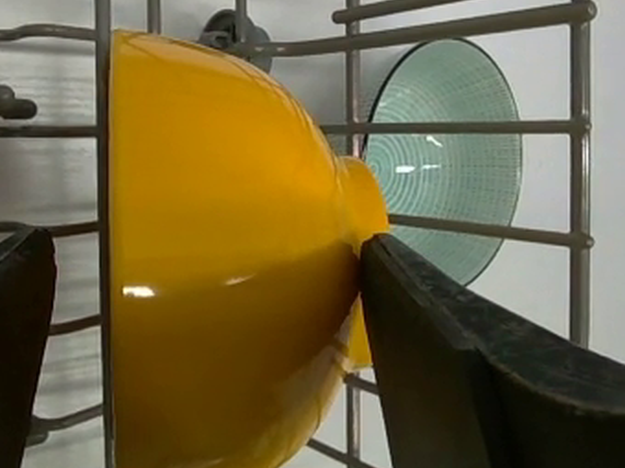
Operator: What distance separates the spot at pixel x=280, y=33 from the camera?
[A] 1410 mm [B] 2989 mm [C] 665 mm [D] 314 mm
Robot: D
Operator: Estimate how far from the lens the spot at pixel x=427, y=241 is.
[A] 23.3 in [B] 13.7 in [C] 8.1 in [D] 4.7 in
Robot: B
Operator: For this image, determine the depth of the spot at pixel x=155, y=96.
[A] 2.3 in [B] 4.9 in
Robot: B
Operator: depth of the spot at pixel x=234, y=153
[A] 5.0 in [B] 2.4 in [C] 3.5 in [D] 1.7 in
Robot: A
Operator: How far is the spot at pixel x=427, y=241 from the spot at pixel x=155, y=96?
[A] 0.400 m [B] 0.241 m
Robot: B
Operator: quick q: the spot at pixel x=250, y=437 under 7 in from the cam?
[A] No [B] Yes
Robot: B
